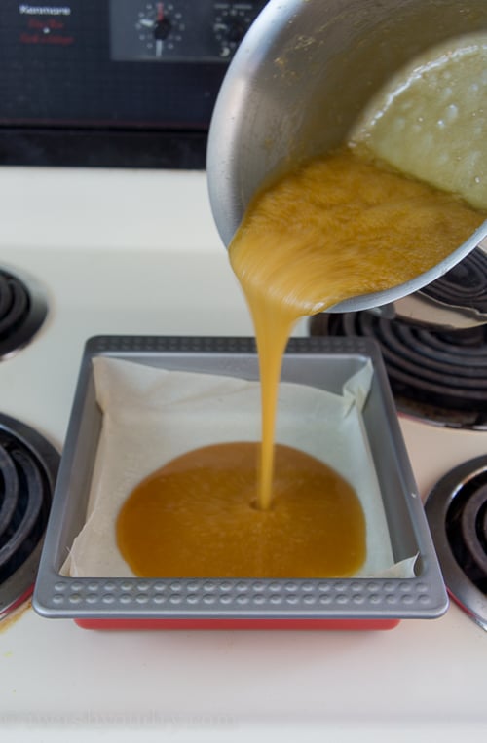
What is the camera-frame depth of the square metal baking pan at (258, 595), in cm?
47.4
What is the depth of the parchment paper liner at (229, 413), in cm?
71.2
